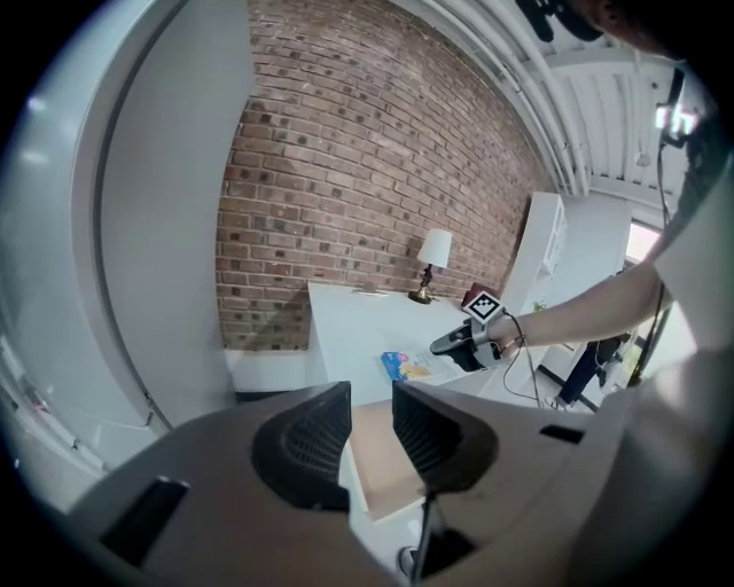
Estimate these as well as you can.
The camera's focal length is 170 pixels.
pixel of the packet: (x=407, y=366)
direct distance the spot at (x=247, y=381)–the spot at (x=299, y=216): 35 inches.
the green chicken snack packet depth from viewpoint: No green chicken snack packet in this image.
